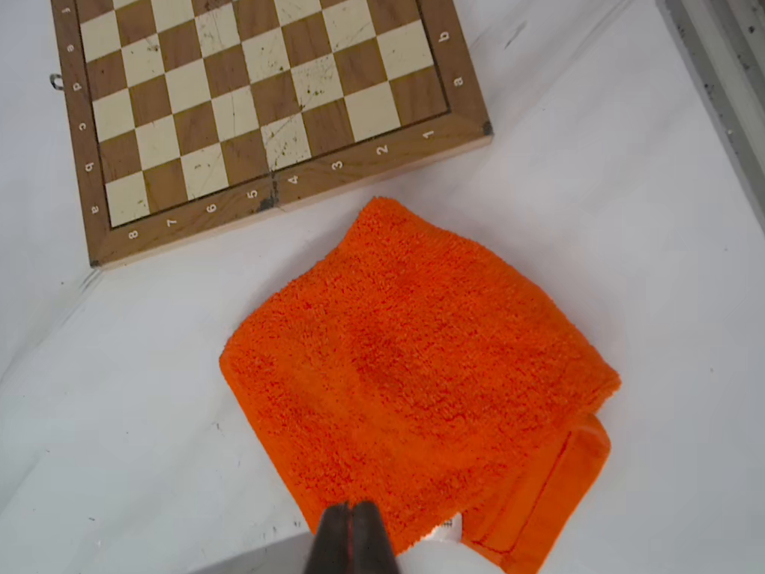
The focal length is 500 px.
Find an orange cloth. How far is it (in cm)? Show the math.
Position in the image: (419, 386)
Edge pixels: (263, 305), (579, 499)
Span in pixels = √((579 - 263)² + (499 - 305)²) = 371 px
Actual span ≈ 17.6 cm
Distance = focal length · actual span / span in pixels = 500 · 17.6 / 371 = 23.7 cm
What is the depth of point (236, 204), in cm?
28.4
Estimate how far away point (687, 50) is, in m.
0.279
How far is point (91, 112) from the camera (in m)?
0.310
